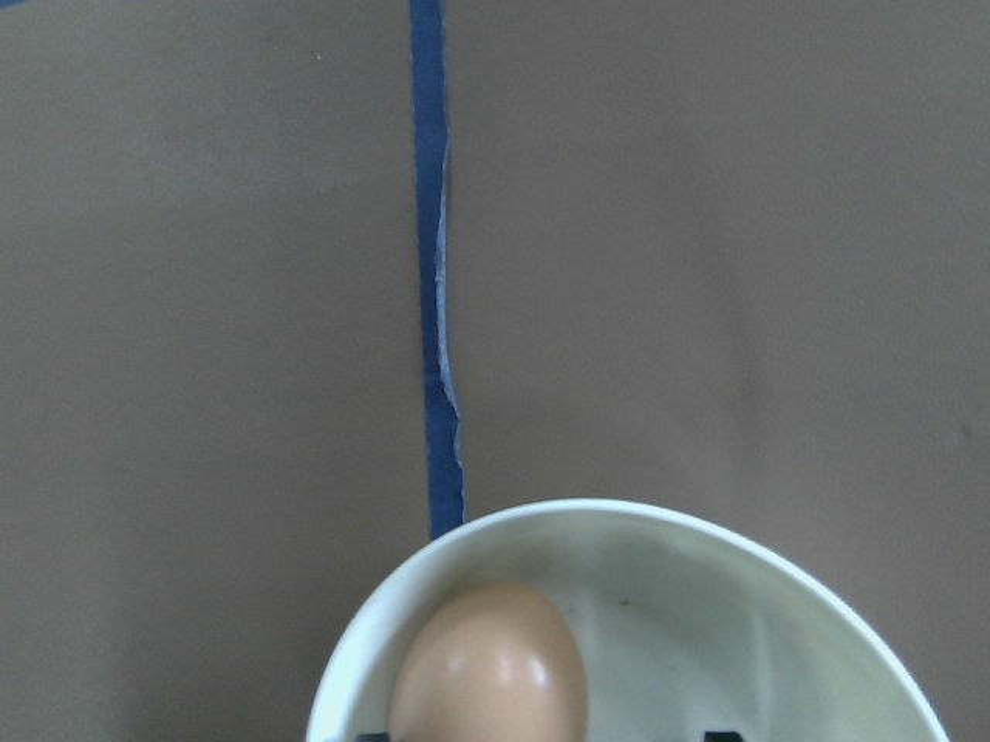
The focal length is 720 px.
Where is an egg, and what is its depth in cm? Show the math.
Pixel: (492, 668)
Edge pixels: (404, 661), (580, 661)
Size in pixels = 580 - 404 = 176 px
Real size: about 3.8 cm
Depth = focal length * real size / size in pixels = 720 * 3.8 / 176 = 15.5 cm
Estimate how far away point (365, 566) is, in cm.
19.7
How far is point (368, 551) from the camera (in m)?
0.197
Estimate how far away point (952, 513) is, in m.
0.159
